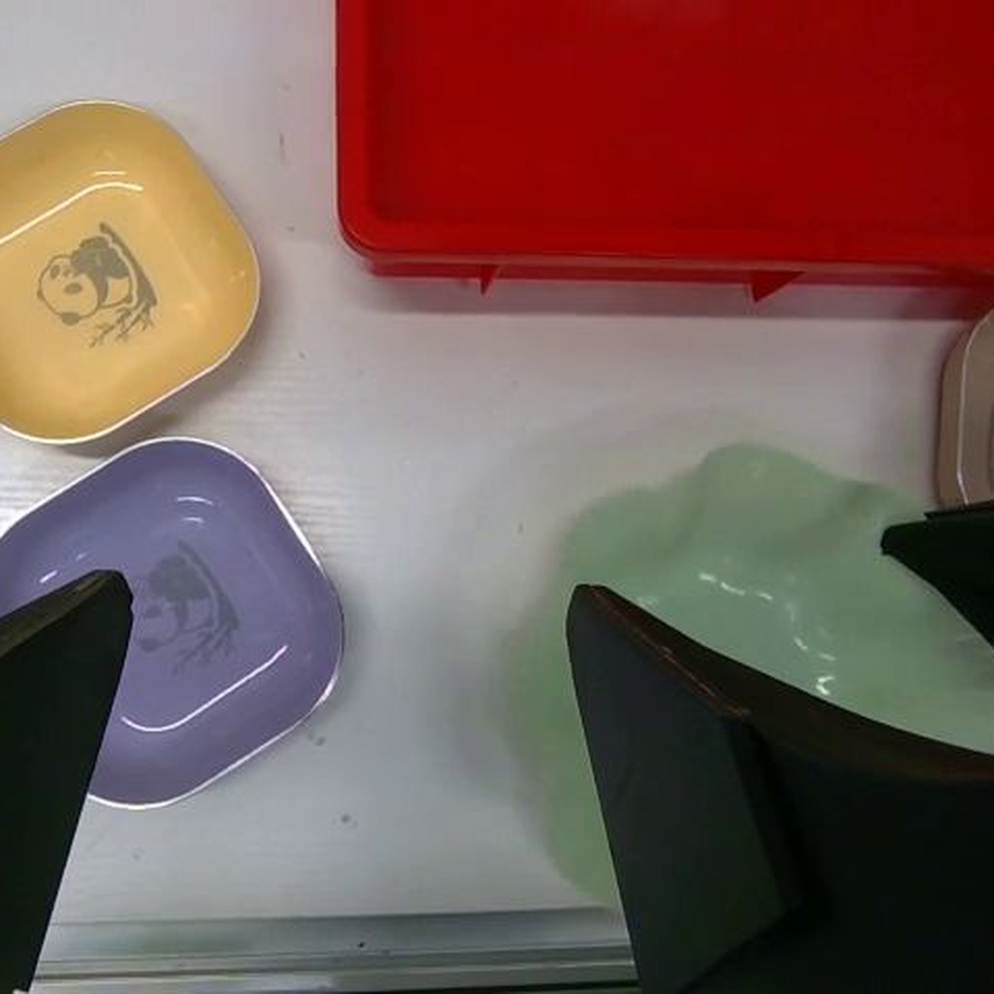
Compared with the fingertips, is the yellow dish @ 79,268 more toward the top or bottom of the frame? Top
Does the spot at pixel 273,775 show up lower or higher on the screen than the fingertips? Lower
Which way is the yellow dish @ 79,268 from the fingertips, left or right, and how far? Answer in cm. Left: 14.2cm
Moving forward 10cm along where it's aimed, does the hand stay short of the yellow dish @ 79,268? Yes
